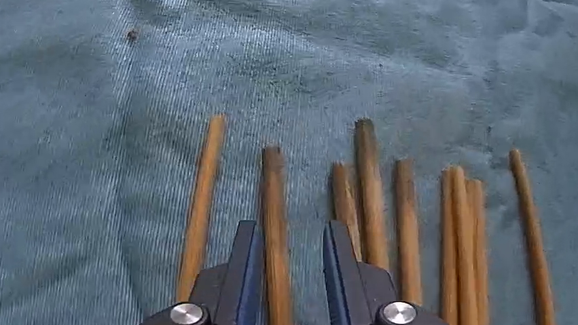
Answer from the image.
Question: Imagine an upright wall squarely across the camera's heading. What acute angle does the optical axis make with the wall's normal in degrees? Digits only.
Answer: 70

